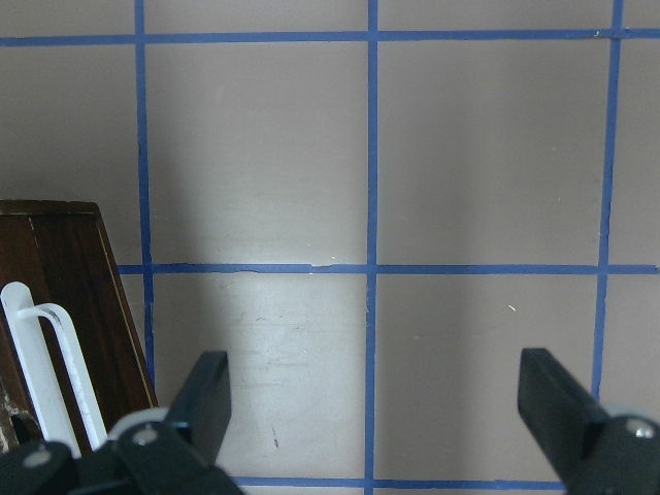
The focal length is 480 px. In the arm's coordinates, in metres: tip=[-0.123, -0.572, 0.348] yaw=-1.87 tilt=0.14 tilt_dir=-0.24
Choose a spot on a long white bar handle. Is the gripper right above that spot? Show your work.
Long white bar handle: pixel (22, 314)
Spot straight below the gripper: (360, 260)
Error right in the image ≈ -0.246 m
Error up in the image ≈ -0.018 m
Image right, in the arm's axes = (cos(yaw), sin(yaw)) = (cos(-1.87), sin(-1.87)) = (-0.295, -0.956)
Image up, in the arm's axes = (-sin(yaw), cos(yaw)) = (0.956, -0.295)
Move = error right * image right + error up * image up = -0.246 * (-0.295, -0.956) + (-0.018) * (0.956, -0.295) = (0.055, 0.240) m
Goal = tip + move = (-0.123, -0.572) + (0.055, 0.240) = (-0.068, -0.332) m
Length of the move = sqrt(0.055^2 + 0.240^2) = 0.246 m
Lined up (within 0.02 m)? 0.246 >= 0.02, so no
